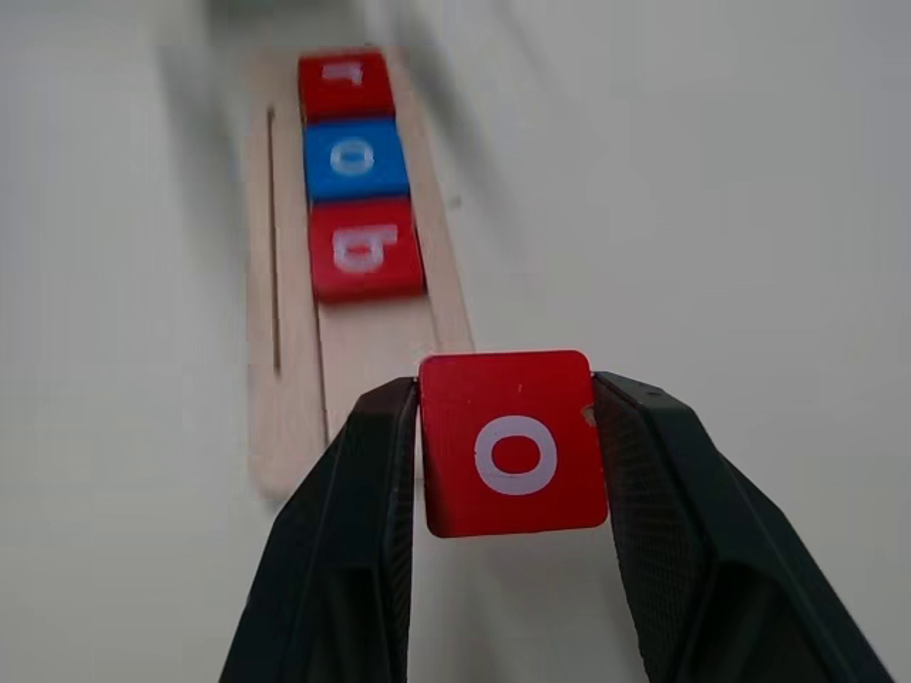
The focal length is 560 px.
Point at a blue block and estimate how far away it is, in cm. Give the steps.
Location: (352, 157)
Edges: (304, 164), (402, 156)
Apparent size = sqrt((402 - 304)^2 + (164 - 156)^2) = 98 px
Real size ≈ 3.0 cm
Distance = focal length * real size / apparent size = 560 * 3.0 / 98 = 17.1 cm
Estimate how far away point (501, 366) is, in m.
0.099
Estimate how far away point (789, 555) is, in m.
0.060
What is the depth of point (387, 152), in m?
0.173
